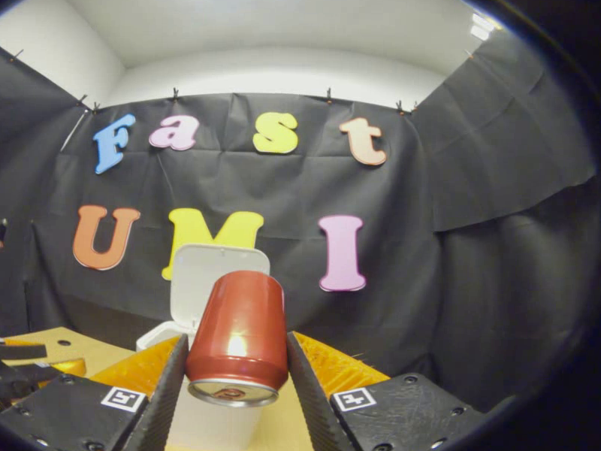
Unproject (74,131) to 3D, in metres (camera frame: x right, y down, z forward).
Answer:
(-1.147, -0.610, 0.757)

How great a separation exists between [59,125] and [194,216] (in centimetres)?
98.4

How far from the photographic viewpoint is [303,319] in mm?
757

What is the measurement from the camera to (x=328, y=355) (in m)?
0.10

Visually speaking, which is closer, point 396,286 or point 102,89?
point 396,286

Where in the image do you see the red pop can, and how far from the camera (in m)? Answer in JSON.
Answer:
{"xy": [239, 336], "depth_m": 0.106}

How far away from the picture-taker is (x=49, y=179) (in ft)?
2.07

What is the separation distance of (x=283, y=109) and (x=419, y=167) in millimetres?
680

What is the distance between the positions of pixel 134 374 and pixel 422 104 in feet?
4.55

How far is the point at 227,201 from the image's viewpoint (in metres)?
0.84

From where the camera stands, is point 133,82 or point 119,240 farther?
point 133,82

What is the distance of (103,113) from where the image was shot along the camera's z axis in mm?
852

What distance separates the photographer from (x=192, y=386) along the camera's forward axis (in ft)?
0.27

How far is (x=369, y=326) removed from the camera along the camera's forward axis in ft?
2.58

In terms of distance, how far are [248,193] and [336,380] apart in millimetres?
836

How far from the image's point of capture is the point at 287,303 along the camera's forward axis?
762 millimetres

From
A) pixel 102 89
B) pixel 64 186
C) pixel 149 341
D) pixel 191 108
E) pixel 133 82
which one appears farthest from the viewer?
pixel 133 82

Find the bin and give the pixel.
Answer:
[209, 411]

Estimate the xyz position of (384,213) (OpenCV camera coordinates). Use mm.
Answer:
(323, -50, 882)
